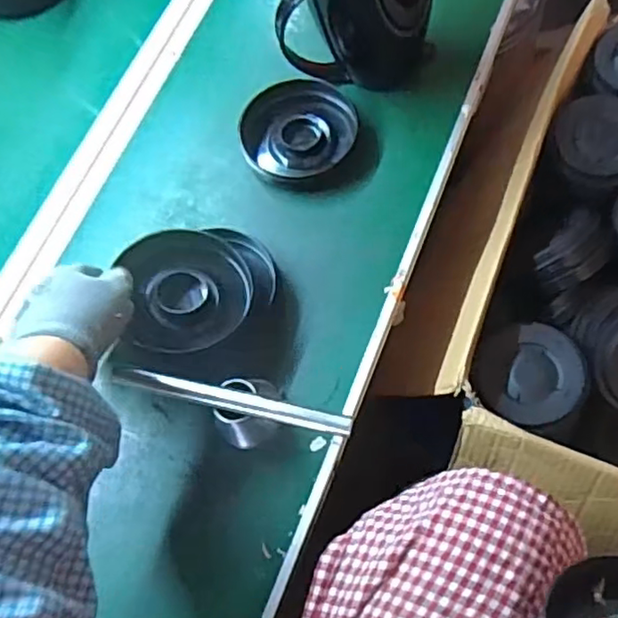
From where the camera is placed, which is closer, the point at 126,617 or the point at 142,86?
the point at 126,617

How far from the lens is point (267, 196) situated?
26.33 inches

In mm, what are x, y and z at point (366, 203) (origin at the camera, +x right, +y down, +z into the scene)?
(66, -107, 641)

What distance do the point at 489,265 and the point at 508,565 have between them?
327 mm

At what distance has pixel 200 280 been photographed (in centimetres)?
58.2

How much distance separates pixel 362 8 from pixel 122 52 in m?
0.345

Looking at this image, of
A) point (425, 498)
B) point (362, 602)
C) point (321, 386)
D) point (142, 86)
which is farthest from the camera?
point (142, 86)

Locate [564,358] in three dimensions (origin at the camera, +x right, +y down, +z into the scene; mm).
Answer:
(269, 52, 601)

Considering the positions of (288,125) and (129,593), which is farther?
(288,125)

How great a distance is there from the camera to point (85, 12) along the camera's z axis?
83.4cm

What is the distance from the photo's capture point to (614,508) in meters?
0.520

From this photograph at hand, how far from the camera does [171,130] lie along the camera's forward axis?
2.353 ft

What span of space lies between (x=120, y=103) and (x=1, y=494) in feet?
1.631

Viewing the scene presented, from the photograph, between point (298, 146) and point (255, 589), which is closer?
point (255, 589)

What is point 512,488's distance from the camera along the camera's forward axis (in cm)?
42.2

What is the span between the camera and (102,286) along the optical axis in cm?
52.4

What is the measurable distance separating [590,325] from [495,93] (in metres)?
0.713

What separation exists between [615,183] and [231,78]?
458mm

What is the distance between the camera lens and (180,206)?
0.674 m

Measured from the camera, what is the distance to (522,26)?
1.144 metres

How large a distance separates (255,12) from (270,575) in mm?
622

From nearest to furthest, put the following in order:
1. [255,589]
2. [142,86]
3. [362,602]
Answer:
1. [362,602]
2. [255,589]
3. [142,86]

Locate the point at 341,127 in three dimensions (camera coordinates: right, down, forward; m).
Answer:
(0.042, -0.189, 0.664)
